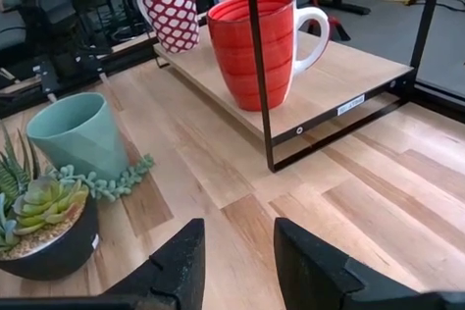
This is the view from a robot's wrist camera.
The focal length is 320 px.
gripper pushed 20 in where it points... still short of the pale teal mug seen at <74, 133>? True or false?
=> false
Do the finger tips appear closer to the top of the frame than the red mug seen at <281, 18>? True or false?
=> false
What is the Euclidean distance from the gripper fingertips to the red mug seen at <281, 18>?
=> around 10 in
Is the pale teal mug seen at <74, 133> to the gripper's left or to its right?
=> left
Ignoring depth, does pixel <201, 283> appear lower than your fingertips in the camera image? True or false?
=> true
